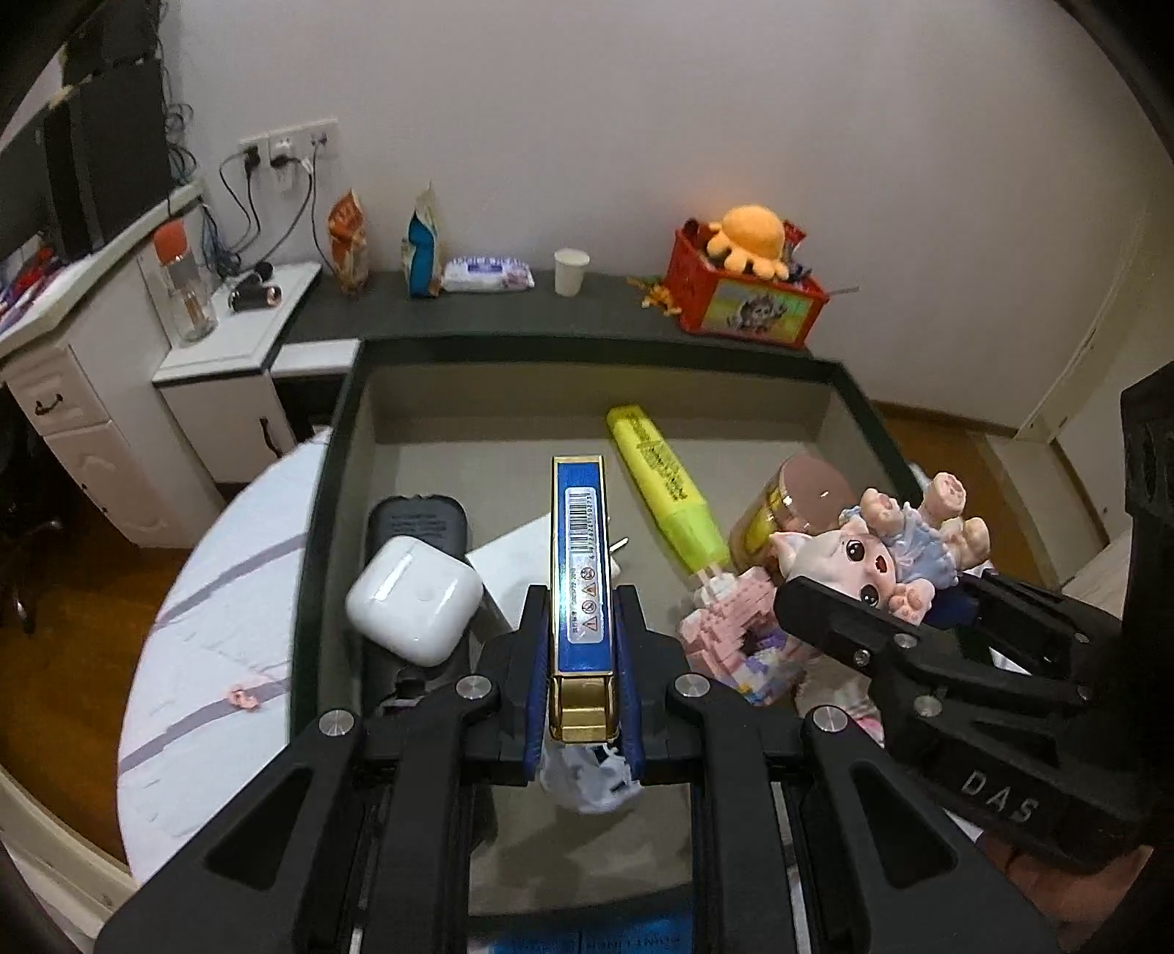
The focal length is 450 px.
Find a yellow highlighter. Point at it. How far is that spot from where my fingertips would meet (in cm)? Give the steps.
Where the fingertips would meet: pixel (574, 600), depth ~ 13.1 cm
Yellow highlighter: pixel (679, 508), depth ~ 20.7 cm
Forward = object depth - fingertip depth = 20.7 - 13.1 = 7.6 cm
Right of the fingertips ~ 4.8 cm
Down from the fingertips ~ -2.3 cm
Total distance = sqrt(forward**2 + right**2 + down**2) = sqrt(7.6**2 + 4.8**2 + (-2.3)**2) = 9.3 cm
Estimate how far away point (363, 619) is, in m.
0.138
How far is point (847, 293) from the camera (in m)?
1.094
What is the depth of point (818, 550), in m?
0.130
